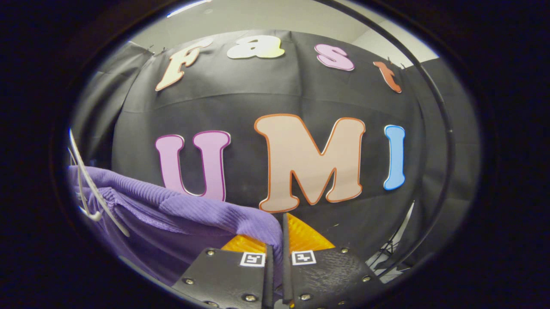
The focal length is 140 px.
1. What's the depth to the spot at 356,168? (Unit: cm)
38.1 cm
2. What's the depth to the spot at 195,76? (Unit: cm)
36.5 cm
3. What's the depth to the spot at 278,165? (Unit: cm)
34.6 cm
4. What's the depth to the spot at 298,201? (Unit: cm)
36.0 cm
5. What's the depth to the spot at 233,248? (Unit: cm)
7.3 cm
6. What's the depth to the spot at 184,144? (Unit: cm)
35.0 cm
